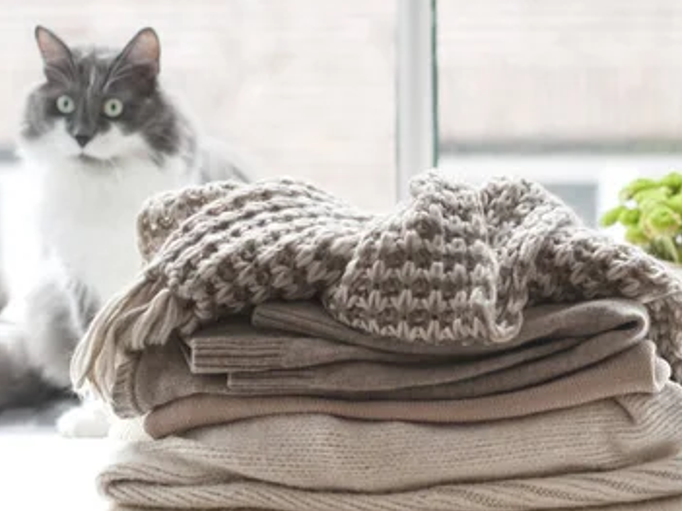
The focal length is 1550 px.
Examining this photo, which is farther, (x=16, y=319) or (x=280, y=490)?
(x=16, y=319)

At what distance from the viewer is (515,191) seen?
3.17ft

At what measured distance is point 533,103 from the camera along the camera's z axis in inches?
67.8

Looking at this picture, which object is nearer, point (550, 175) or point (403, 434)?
point (403, 434)

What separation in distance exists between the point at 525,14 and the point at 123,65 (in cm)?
47

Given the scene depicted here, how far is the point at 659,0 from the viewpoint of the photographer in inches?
67.1

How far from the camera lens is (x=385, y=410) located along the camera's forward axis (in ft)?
2.90

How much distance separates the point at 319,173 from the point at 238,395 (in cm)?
87

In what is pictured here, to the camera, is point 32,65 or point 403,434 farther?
point 32,65

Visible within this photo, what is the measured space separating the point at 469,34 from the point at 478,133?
110 millimetres

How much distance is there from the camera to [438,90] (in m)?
1.67

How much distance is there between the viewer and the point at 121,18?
1708mm

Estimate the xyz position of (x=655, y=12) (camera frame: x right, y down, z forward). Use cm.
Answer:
(34, -26, 170)

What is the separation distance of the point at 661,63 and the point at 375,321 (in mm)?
945

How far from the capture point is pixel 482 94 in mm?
1707

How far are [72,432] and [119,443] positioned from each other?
0.46 m

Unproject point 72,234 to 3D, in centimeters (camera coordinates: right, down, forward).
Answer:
(-26, -2, 149)

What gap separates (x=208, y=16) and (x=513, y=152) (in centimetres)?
37

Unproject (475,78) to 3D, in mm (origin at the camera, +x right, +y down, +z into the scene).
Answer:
(146, -193, 1701)

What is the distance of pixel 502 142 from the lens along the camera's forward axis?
5.67ft

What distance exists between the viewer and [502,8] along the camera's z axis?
1694mm
